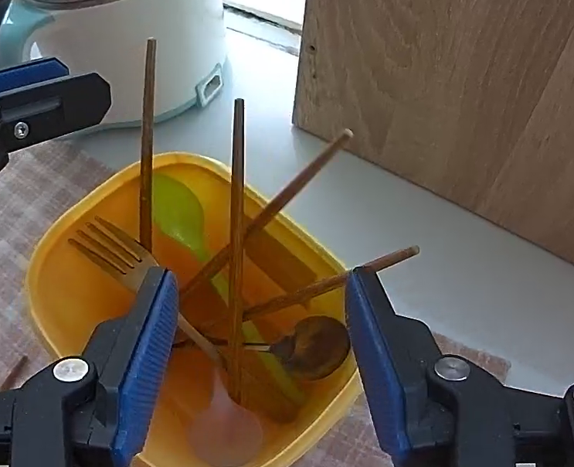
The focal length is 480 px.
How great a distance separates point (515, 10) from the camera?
0.229 m

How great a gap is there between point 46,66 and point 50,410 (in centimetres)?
12.9

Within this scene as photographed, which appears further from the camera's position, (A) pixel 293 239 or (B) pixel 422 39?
(B) pixel 422 39

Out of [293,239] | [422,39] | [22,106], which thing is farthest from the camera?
[422,39]

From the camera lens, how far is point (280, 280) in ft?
0.848

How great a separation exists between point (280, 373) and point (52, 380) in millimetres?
220

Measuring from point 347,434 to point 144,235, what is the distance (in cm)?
18.1

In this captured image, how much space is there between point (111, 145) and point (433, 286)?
0.951 ft

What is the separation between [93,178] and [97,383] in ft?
1.084

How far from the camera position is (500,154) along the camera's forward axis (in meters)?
0.310

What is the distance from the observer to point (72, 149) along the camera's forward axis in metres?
0.387

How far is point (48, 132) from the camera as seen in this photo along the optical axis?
5.27 inches

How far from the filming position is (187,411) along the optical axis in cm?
29.0

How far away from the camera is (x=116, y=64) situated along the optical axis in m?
0.323

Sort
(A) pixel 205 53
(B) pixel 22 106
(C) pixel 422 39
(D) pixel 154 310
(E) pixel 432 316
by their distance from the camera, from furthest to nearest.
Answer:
(A) pixel 205 53 → (E) pixel 432 316 → (C) pixel 422 39 → (B) pixel 22 106 → (D) pixel 154 310

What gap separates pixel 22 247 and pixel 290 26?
0.330 meters

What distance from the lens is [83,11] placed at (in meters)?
0.274

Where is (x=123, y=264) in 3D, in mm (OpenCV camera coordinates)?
(-84, 18, 235)

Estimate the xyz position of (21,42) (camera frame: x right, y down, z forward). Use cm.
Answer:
(-18.5, -12.7, 27.3)

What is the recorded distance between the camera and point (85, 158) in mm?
383

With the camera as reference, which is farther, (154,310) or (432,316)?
(432,316)

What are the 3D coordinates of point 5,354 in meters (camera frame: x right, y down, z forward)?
(-0.208, 0.100, 0.307)
